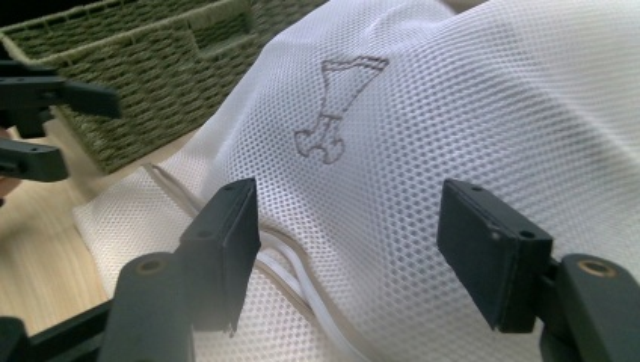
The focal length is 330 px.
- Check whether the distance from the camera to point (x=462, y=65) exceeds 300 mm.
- No.
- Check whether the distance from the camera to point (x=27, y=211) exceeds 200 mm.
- Yes.
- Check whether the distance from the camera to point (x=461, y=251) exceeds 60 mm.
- Yes.
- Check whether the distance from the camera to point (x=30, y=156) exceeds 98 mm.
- Yes.
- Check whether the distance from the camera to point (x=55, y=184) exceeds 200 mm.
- Yes.
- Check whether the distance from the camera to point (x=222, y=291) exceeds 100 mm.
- No.
